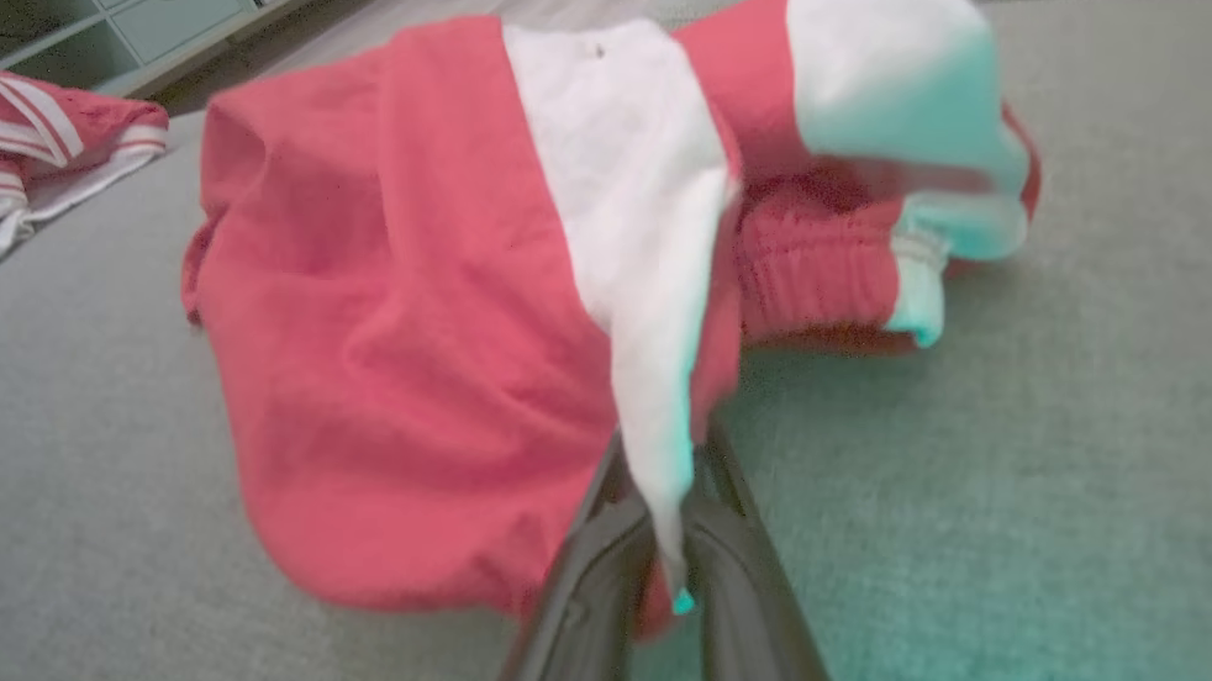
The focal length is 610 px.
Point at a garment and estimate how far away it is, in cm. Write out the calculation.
Pixel: (486, 269)
Edges: (224, 393), (1026, 217)
Apparent size = √((1026 - 224)² + (393 - 217)²) = 821 px
Actual size ≈ 15.7 cm
Depth = focal length · actual size / apparent size = 610 · 15.7 / 821 = 11.7 cm
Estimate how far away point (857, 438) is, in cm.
11.8
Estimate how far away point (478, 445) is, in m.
0.101
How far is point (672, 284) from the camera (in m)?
0.085
